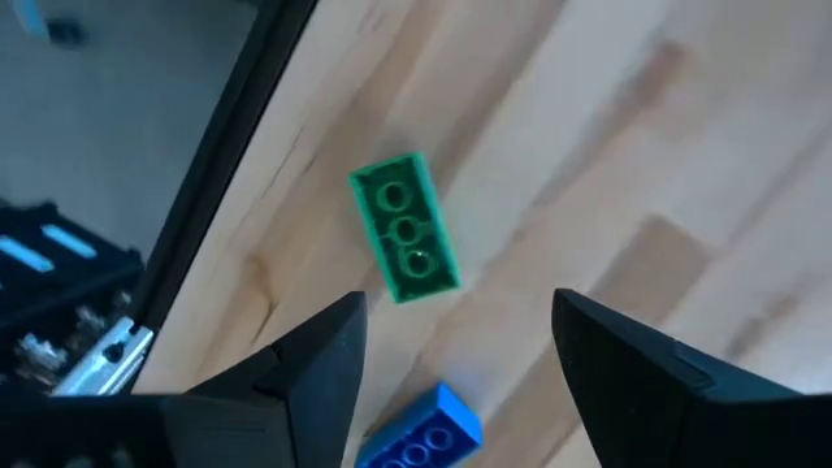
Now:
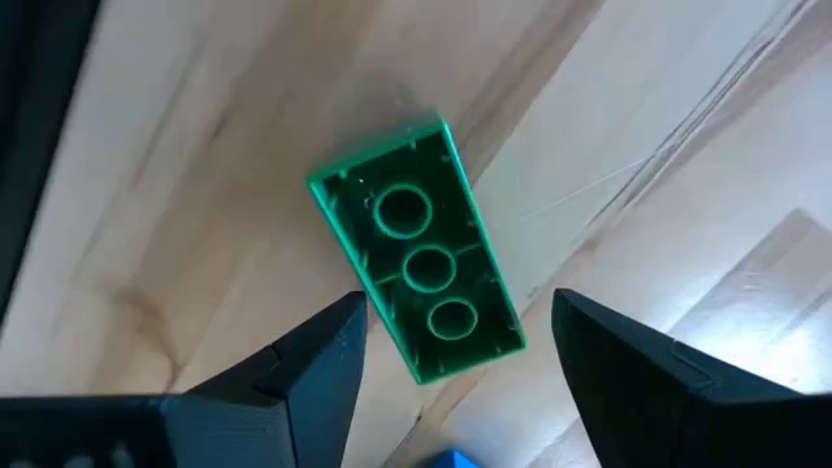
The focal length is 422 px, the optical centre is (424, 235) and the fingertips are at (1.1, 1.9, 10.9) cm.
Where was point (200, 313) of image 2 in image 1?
[291, 265]
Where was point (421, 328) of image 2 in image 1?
[399, 266]
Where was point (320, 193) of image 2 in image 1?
[354, 182]
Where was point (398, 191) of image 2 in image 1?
[391, 185]
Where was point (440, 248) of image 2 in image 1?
[410, 220]
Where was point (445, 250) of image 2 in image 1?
[412, 221]
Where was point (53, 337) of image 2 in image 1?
[208, 287]
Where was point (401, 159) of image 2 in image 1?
[394, 168]
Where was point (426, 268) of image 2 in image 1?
[403, 230]
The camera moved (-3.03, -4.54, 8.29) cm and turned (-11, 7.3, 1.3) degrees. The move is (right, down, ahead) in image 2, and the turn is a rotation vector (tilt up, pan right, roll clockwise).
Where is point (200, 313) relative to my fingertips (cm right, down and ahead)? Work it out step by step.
In image 1: (291, 265)
Lens distortion: small
Without the rotation = (291, 265) rotated by (11, -7.3, -1.3) degrees = (228, 187)
Parallax in y = 187 - 313 = -126 px
Pixels from centre = 187 - 235 = -48 px
Depth = (focal length · move down - pixels from centre · move ahead) / parallax = (422 · (-4.54) - (-48) · 8.29) / (-126) = (-1915.88 - (-397.92)) / (-126) = -1517.96 / (-126) = 12.0 cm
Right of the camera = (x - centre x) · depth / focal length = (200 - 424) · 12.0 / 422 = -6.4 cm
Down from the camera = (y - centre y) · depth / focal length = (313 - 235) · 12.0 / 422 = 2.2 cm
Offset = (right, down, depth) - fingertips = (-6.4, 2.2, 12.0) - (1.1, 1.9, 10.9) = (-7.5, 0.3, 1.1) cm
Between the fingers? no
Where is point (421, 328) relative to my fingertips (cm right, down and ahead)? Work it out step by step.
In image 1: (399, 266)
Lens distortion: small
Without the rotation = (399, 266) rotated by (11, -7.3, -1.3) degrees = (344, 186)
Parallax in y = 186 - 328 = -142 px
Pixels from centre = 186 - 235 = -49 px
Depth = (focal length · move down - pixels from centre · move ahead) / parallax = (422 · (-4.54) - (-49) · 8.29) / (-142) = (-1915.88 - (-406.21)) / (-142) = -1509.67 / (-142) = 10.6 cm
Right of the camera = (x - centre x) · depth / focal length = (421 - 424) · 10.6 / 422 = -0.1 cm
Down from the camera = (y - centre y) · depth / focal length = (328 - 235) · 10.6 / 422 = 2.3 cm
Offset = (right, down, depth) - fingertips = (-0.1, 2.3, 10.6) - (1.1, 1.9, 10.9) = (-1.2, 0.4, -0.3) cm
Between the fingers? yes
